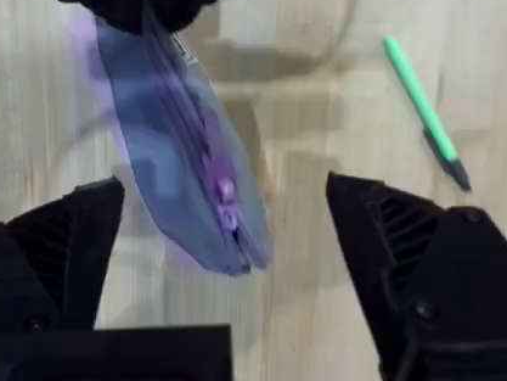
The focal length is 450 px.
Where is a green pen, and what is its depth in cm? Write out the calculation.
Location: (438, 138)
Opposite edges: (388, 37), (464, 190)
Span in pixels = sqrt((464 - 388)^2 + (190 - 37)^2) = 171 px
True span: about 14.5 cm
Distance = focal length * true span / span in pixels = 450 * 14.5 / 171 = 38.2 cm
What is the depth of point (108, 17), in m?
0.269
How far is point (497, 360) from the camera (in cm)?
9.9
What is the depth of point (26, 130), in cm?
36.1
